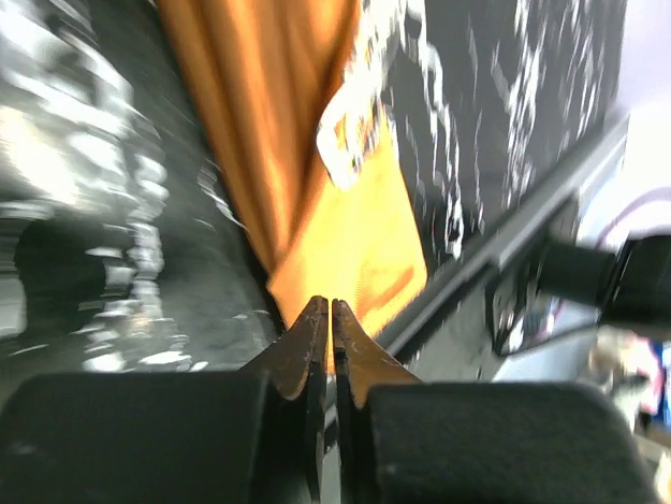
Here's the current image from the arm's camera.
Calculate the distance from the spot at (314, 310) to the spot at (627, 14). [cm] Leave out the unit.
55.3
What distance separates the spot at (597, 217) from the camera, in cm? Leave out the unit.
55.1
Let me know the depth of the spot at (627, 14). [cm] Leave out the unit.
46.5
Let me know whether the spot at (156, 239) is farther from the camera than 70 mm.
yes
